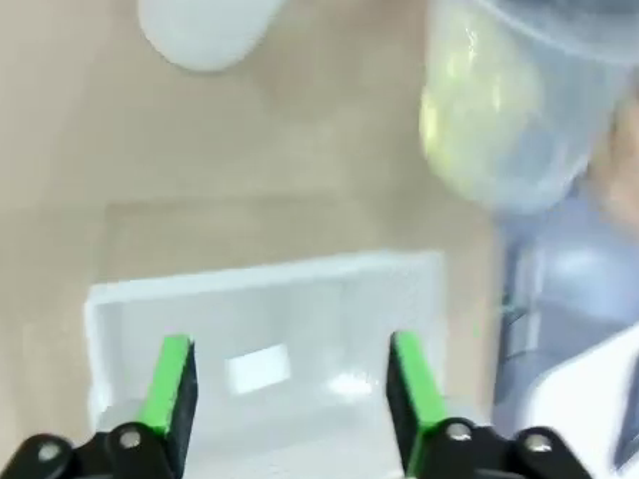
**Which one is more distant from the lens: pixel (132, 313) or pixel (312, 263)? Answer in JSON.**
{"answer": "pixel (312, 263)"}

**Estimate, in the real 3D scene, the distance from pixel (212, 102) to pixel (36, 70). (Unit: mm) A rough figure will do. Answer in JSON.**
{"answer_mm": 141}

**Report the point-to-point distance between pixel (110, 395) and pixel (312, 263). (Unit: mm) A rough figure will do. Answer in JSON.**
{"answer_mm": 209}

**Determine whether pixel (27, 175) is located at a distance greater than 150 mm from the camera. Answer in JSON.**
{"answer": true}

